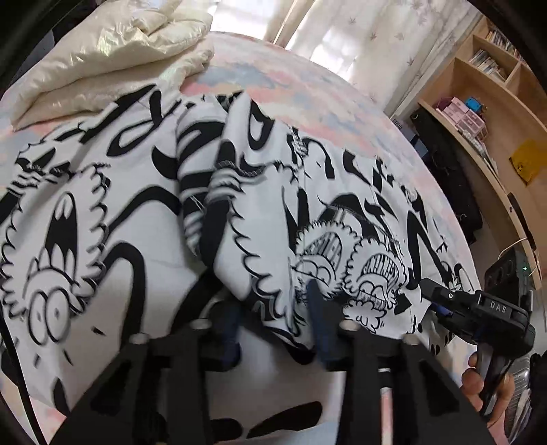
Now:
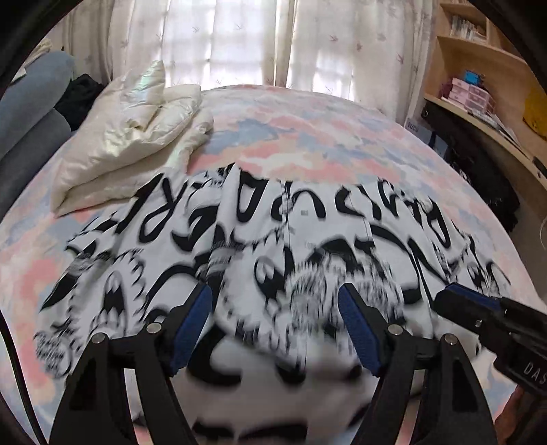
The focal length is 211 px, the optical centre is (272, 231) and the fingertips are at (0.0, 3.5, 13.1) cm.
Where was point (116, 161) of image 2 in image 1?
[103, 63]
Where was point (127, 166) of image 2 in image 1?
[113, 72]
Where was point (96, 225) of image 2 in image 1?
[58, 134]
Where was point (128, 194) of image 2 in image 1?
[103, 106]
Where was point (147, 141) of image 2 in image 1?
[149, 44]
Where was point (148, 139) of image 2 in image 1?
[150, 43]
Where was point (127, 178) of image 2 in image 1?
[107, 86]
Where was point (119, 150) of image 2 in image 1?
[113, 49]
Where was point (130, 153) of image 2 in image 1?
[124, 55]
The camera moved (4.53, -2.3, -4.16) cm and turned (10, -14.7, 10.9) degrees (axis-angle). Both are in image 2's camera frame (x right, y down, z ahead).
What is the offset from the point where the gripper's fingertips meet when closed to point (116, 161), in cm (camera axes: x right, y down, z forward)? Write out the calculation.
Same point in image 1: (103, 63)
Lens distortion: too large to triangulate
Depth by eye ≈ 21.4 cm
Right of the camera ≈ -21.1 cm
Down from the camera ≈ -9.5 cm
From the fingertips = (right, down, depth) - fingertips = (-21.1, -9.5, 21.4) - (0.0, 3.5, 13.1) = (-21.1, -13.0, 8.3) cm
Is that point where the fingertips would close? no
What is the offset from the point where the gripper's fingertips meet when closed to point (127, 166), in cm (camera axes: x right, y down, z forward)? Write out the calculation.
Same point in image 1: (113, 72)
Lens distortion: too large to triangulate
Depth by eye ≈ 23.5 cm
Right of the camera ≈ -20.4 cm
Down from the camera ≈ -9.2 cm
From the fingertips = (right, down, depth) - fingertips = (-20.4, -9.2, 23.5) - (0.0, 3.5, 13.1) = (-20.4, -12.7, 10.4) cm
Is that point where the fingertips would close? no
